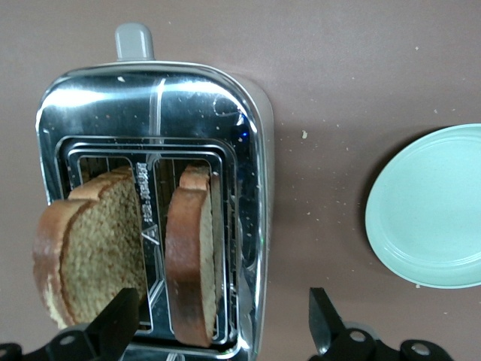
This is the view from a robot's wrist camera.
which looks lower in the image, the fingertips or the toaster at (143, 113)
the fingertips
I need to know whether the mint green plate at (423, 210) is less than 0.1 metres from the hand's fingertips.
no
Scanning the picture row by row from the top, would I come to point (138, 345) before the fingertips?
no
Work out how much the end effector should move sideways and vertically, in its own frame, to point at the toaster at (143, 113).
left: 0.048 metres / up: 0.102 metres
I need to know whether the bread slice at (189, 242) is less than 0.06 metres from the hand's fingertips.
yes
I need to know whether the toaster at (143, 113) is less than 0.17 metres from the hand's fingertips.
yes
